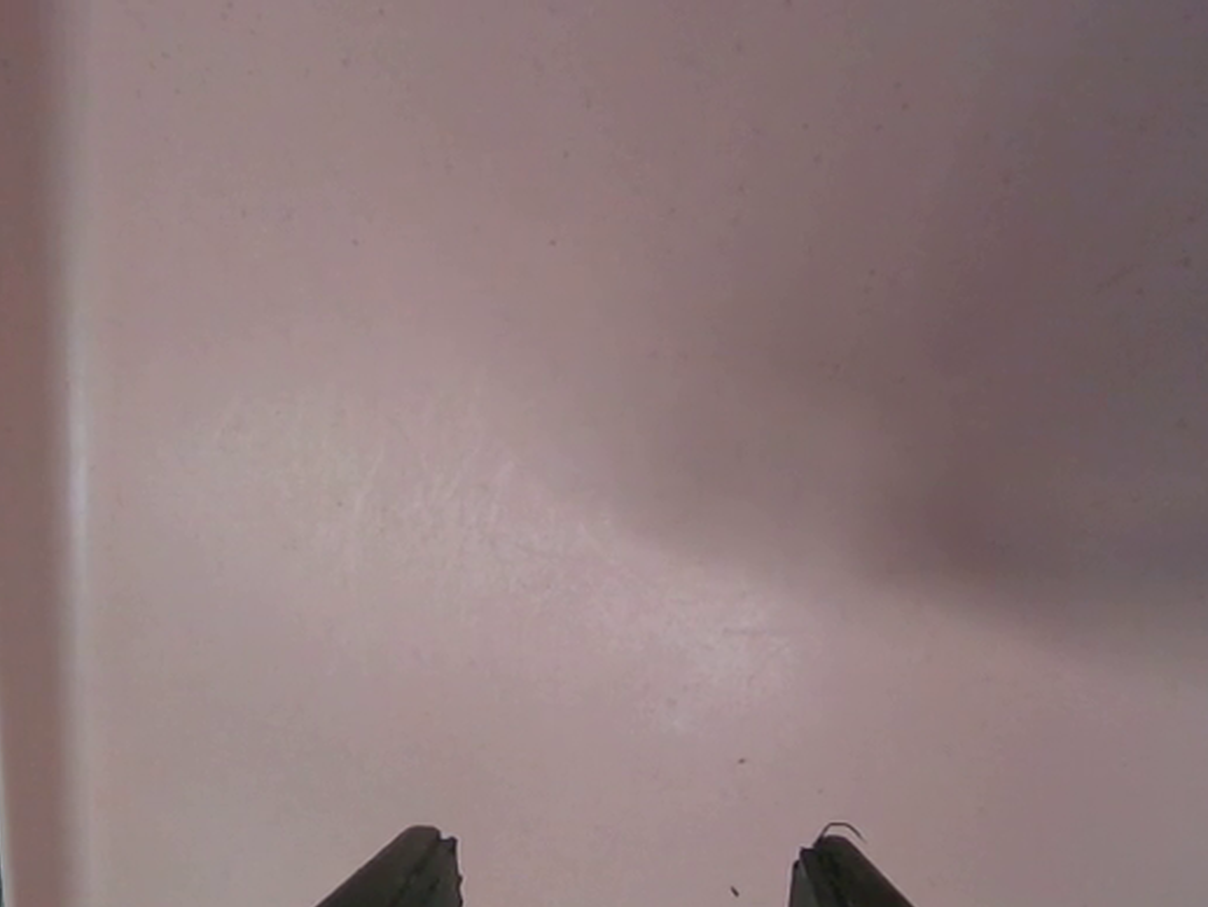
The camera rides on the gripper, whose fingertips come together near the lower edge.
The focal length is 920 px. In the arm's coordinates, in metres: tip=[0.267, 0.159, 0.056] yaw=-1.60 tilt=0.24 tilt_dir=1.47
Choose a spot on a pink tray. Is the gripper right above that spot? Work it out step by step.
Pink tray: at (625, 445)
Spot straight below the gripper: (705, 674)
Error right in the picture ≈ -0.012 m
Error up in the picture ≈ 0.034 m
Picture right, in the arm's axes = (cos(yaw), sin(yaw)) = (cos(-1.60), sin(-1.60)) = (-0.029, -1.000)
Picture up, in the arm's axes = (-sin(yaw), cos(yaw)) = (1.000, -0.029)
Move = error right × picture right + error up × picture up = -0.012 × (-0.029, -1.000) + 0.034 × (1.000, -0.029) = (0.034, 0.011) m
New position = tip + move = (0.267, 0.159) + (0.034, 0.011) = (0.301, 0.170) m
Distance to move = √(0.034² + 0.011²) = 0.036 m
Lined up (within 0.02 m)? 0.036 ≥ 0.02, so no
